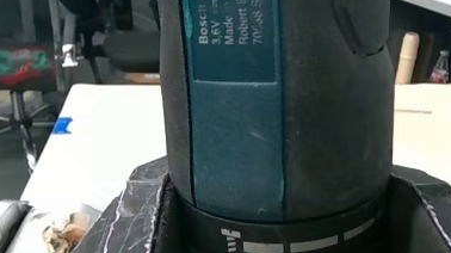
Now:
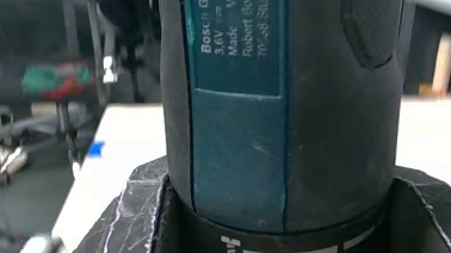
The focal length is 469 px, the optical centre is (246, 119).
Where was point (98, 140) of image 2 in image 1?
[63, 117]
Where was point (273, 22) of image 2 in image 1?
moved
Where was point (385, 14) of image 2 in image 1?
on the gripper
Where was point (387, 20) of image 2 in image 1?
on the gripper
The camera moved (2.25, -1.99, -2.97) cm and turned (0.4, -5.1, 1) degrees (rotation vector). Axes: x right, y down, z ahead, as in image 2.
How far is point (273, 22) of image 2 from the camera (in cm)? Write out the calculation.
Same point in image 1: it moved, so can't triangulate
Estimated depth ≈ 6.0 cm
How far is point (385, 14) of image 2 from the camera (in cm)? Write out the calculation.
Same point in image 1: it moves with the camera, so can't triangulate
Estimated depth ≈ 6.4 cm
